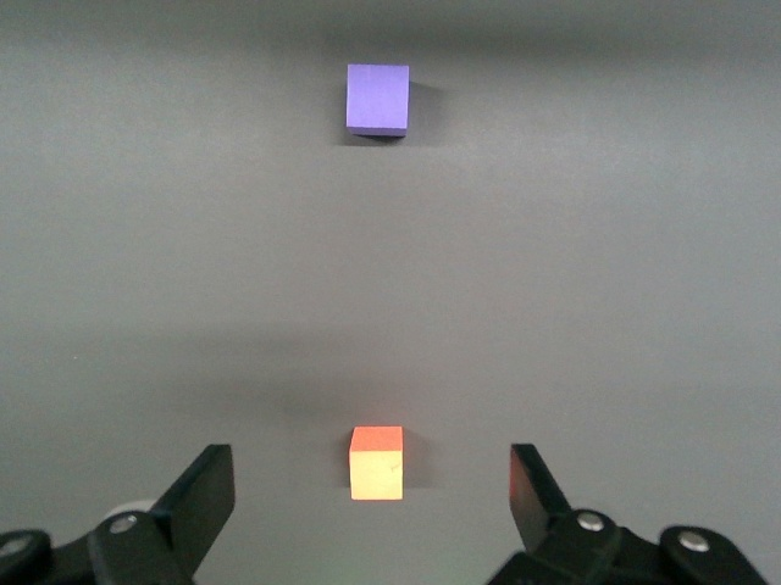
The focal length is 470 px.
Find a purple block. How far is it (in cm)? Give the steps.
Location: (378, 88)
Endpoints: (347, 100), (408, 100)
Size in pixels = 408 − 347 = 61 px
Real size ≈ 6.1 cm
Distance = focal length × real size / size in pixels = 470 × 6.1 / 61 = 47.0 cm
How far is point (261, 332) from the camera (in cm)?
57.9
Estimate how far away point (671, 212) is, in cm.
54.6
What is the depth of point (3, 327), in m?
0.582
